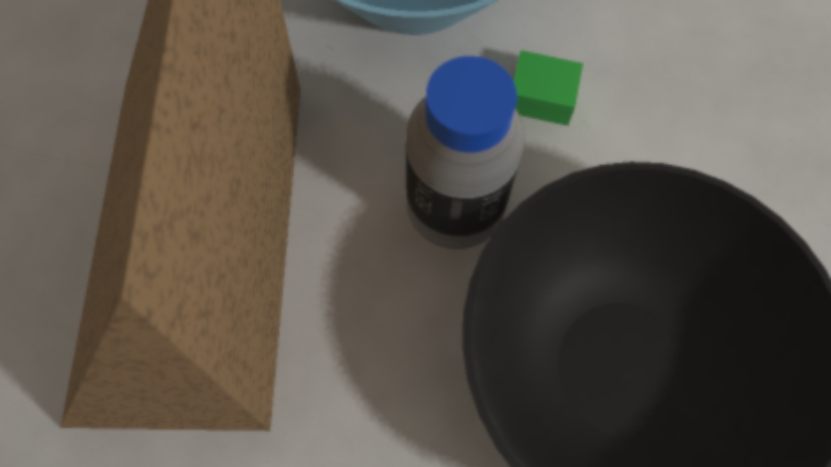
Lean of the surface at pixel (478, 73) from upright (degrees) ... 90
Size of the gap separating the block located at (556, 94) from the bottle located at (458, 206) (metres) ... 0.03
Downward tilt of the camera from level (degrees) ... 68
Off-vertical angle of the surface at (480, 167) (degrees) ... 26
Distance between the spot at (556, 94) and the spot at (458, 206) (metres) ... 0.09
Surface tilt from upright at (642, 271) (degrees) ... 52
